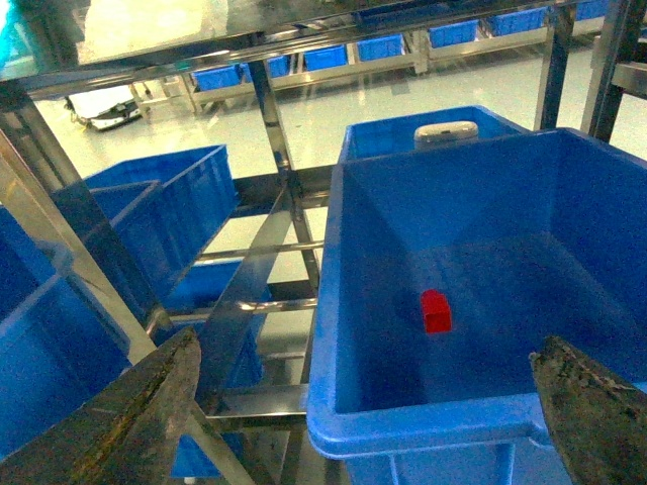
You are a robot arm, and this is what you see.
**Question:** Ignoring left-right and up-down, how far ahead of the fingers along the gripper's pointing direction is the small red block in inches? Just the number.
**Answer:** 12.6

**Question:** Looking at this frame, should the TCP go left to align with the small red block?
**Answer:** nope

